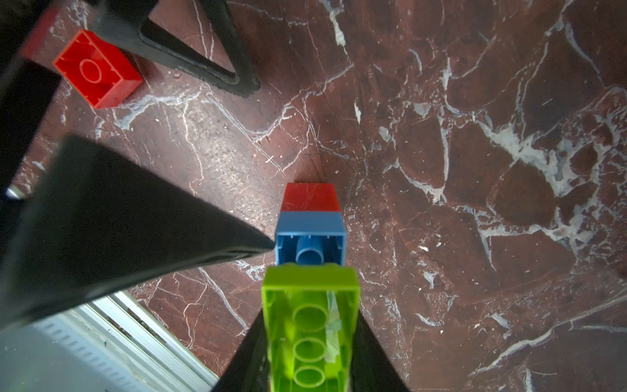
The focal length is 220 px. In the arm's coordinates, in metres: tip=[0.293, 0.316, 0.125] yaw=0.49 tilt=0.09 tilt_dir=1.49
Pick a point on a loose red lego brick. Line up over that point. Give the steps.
Loose red lego brick: pixel (98, 70)
Where the gripper would land: (309, 318)
Error right in the picture ≈ -0.135 m
Error up in the picture ≈ 0.097 m
Picture right, in the arm's axes = (cos(yaw), sin(yaw)) = (cos(0.49), sin(0.49)) = (0.882, 0.471)
Picture up, in the arm's axes = (-sin(yaw), cos(yaw)) = (-0.471, 0.882)
Move = error right × picture right + error up × picture up = -0.135 × (0.882, 0.471) + 0.097 × (-0.471, 0.882) = (-0.165, 0.022) m
Target = tip + move = (0.293, 0.316) + (-0.165, 0.022) = (0.128, 0.338) m
Length of the move = √((-0.165)² + 0.022²) = 0.166 m
Lined up to begin with (within 0.02 m)? 0.166 ≥ 0.02, so no
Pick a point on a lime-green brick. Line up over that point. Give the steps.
Lime-green brick: pixel (310, 325)
Where the gripper would land: (309, 318)
Error right in the picture ≈ 0.000 m
Error up in the picture ≈ 0.013 m, ignoring height (the point only appears below the landing spot because of the viewpoint)
Picture right, in the arm's axes = (cos(yaw), sin(yaw)) = (cos(0.49), sin(0.49)) = (0.882, 0.471)
Picture up, in the arm's axes = (-sin(yaw), cos(yaw)) = (-0.471, 0.882)
Move = error right × picture right + error up × picture up = 0.000 × (0.882, 0.471) + 0.013 × (-0.471, 0.882) = (-0.006, 0.011) m
Target = tip + move = (0.293, 0.316) + (-0.006, 0.011) = (0.287, 0.327) m
Length of the move = √((-0.006)² + 0.011²) = 0.013 m
Lined up to begin with (within 0.02 m)? 0.013 < 0.02, so yes
